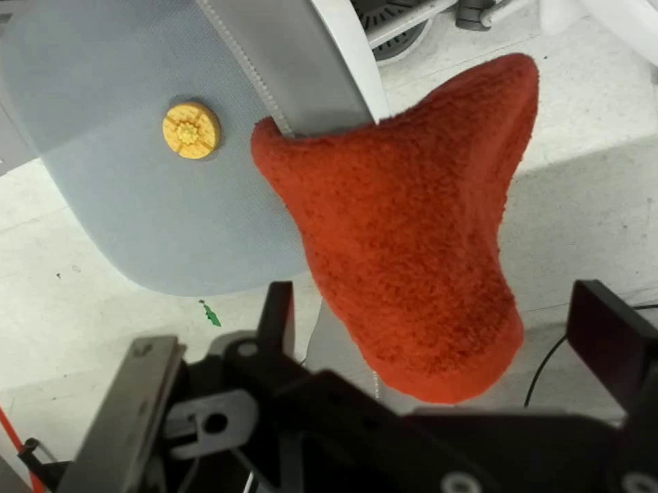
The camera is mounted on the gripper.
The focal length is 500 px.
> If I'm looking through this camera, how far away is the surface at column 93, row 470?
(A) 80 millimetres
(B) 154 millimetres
(A) 80 millimetres
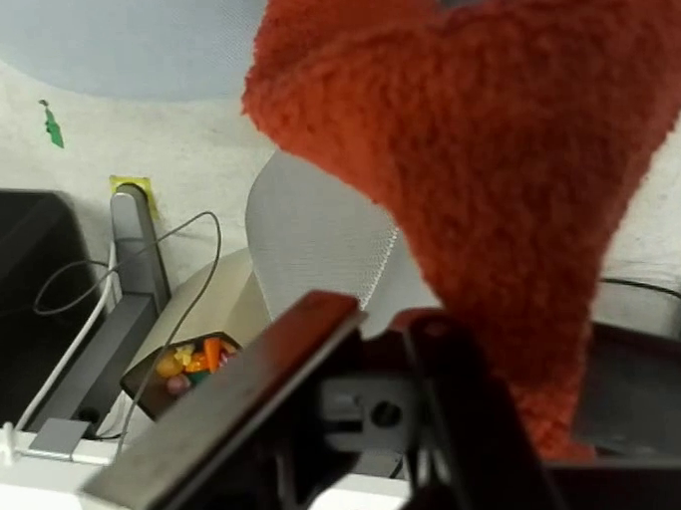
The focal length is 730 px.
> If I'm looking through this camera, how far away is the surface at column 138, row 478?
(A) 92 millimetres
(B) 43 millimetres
(A) 92 millimetres
